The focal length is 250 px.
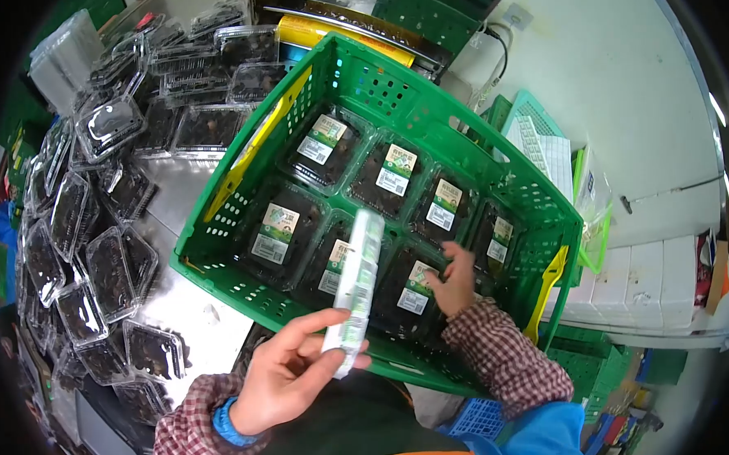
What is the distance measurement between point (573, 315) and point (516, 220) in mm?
1458

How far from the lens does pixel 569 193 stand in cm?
53.1

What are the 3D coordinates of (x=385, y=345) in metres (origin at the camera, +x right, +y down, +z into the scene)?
(0.039, 0.223, 0.438)

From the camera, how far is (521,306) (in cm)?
46.0

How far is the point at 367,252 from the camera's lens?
0.248 metres

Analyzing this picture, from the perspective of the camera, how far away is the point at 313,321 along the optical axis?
0.180m

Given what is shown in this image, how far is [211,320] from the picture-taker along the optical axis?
412mm

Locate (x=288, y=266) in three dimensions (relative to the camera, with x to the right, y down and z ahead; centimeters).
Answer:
(-12.7, 6.5, 40.3)

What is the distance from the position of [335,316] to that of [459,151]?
40.4 cm

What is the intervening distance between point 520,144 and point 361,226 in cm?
61.1

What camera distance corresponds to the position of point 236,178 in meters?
0.305

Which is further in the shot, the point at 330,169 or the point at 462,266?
the point at 330,169

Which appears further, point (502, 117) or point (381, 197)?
point (502, 117)

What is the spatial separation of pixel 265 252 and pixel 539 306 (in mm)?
535

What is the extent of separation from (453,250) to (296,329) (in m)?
0.300

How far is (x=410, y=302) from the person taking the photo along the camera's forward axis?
0.439m

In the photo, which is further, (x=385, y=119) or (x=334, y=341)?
(x=385, y=119)

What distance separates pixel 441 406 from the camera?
124.0cm

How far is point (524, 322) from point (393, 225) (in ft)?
1.162

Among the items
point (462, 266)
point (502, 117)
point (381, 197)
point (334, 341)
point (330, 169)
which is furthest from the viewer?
point (502, 117)

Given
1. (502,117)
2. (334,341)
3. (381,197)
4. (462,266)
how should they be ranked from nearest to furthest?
(334,341)
(462,266)
(381,197)
(502,117)

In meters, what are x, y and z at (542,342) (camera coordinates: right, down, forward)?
(0.342, 0.223, 0.356)

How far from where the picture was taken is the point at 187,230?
0.749ft
